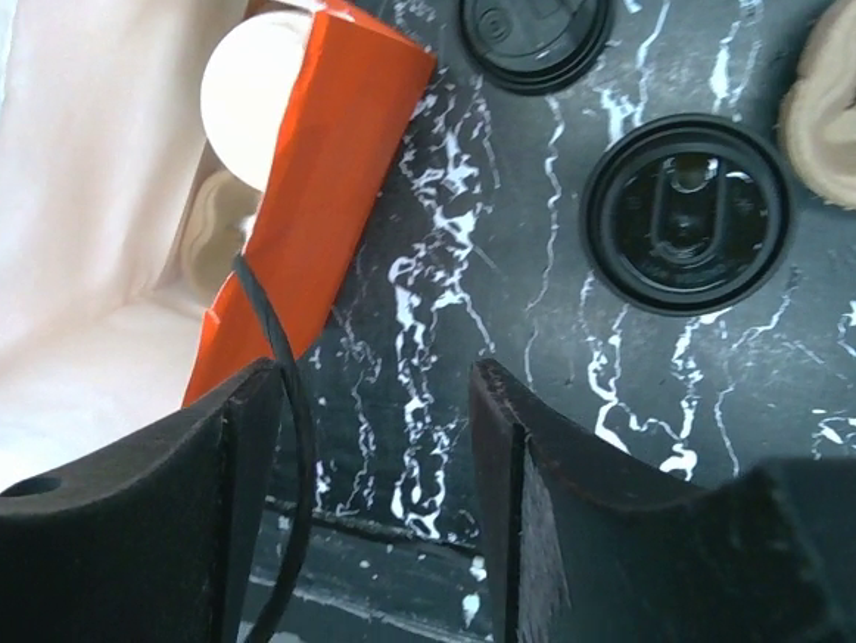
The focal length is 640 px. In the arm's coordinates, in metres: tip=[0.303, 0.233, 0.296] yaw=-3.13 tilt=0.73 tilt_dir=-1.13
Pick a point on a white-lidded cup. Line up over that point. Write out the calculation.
White-lidded cup: pixel (257, 56)
Going straight down, the gripper lands at: (539, 230)
Gap right in the picture ≈ -0.119 m
Gap up in the picture ≈ 0.094 m
Picture right, in the arm's axes = (cos(yaw), sin(yaw)) = (cos(-3.13), sin(-3.13)) = (-1.000, -0.012)
Picture up, in the arm's axes = (-sin(yaw), cos(yaw)) = (0.012, -1.000)
Move = gap right × picture right + gap up × picture up = -0.119 × (-1.000, -0.012) + 0.094 × (0.012, -1.000) = (0.120, -0.093) m
New position = tip + move = (0.303, 0.233) + (0.120, -0.093) = (0.423, 0.140) m
Distance to move = √(0.120² + (-0.093)²) = 0.152 m
Lined up before the move (within 0.02 m)? 0.152 ≥ 0.02, so no
